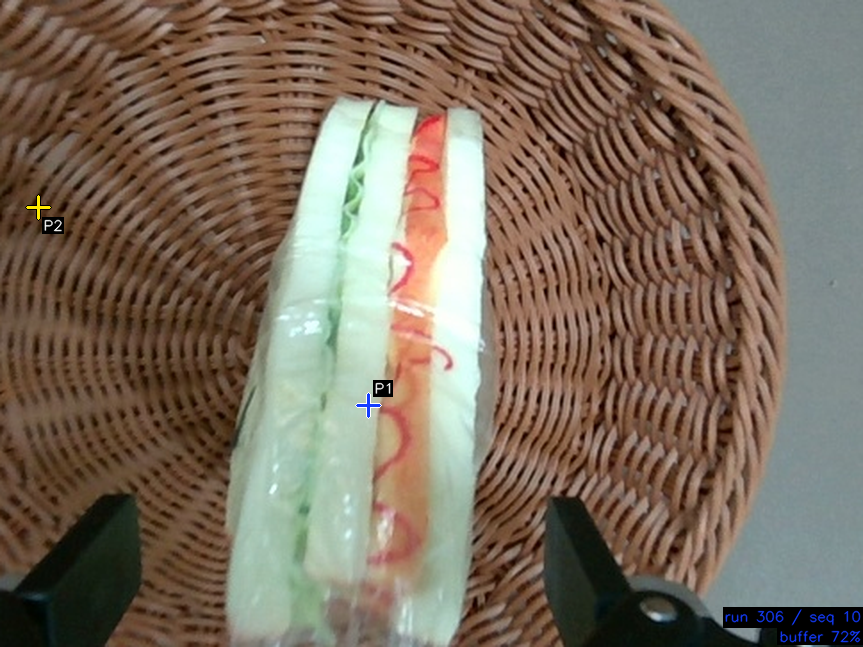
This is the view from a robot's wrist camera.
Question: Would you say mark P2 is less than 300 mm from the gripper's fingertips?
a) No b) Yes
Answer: b

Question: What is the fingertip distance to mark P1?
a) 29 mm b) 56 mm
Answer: a

